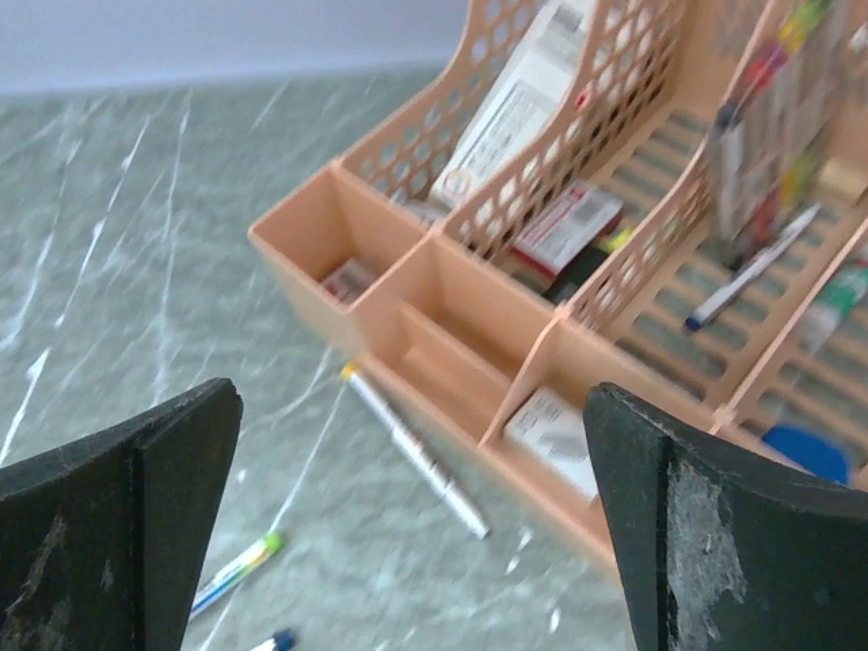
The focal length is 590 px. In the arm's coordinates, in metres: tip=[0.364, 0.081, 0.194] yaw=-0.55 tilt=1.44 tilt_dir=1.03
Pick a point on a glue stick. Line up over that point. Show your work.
Glue stick: pixel (864, 267)
Spot straight below the gripper: (467, 551)
Gap right in the image ≈ 0.241 m
Gap up in the image ≈ 0.148 m
Image right, in the arm's axes = (cos(yaw), sin(yaw)) = (cos(-0.55), sin(-0.55)) = (0.853, -0.523)
Image up, in the arm's axes = (-sin(yaw), cos(yaw)) = (0.523, 0.853)
Move = gap right · image right + gap up · image up = 0.241 · (0.853, -0.523) + 0.148 · (0.523, 0.853) = (0.283, 0.000) m
Target = tip + move = (0.364, 0.081) + (0.283, 0.000) = (0.647, 0.081) m
Distance to move = √(0.283² + 0.000²) = 0.283 m
Lined up to begin with (within 0.02 m)? 0.283 ≥ 0.02, so no
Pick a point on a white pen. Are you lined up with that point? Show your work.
White pen: pixel (408, 444)
Spot straight below the gripper: (467, 551)
Gap right in the image ≈ -0.030 m
Gap up in the image ≈ 0.055 m
Image right, in the arm's axes = (cos(yaw), sin(yaw)) = (cos(-0.55), sin(-0.55)) = (0.853, -0.523)
Image up, in the arm's axes = (-sin(yaw), cos(yaw)) = (0.523, 0.853)
Move = gap right · image right + gap up · image up = -0.030 · (0.853, -0.523) + 0.055 · (0.523, 0.853) = (0.003, 0.063) m
Target = tip + move = (0.364, 0.081) + (0.003, 0.063) = (0.367, 0.144) m
Distance to move = √(0.003² + 0.063²) = 0.063 m
Lined up (within 0.02 m)? 0.063 ≥ 0.02, so no
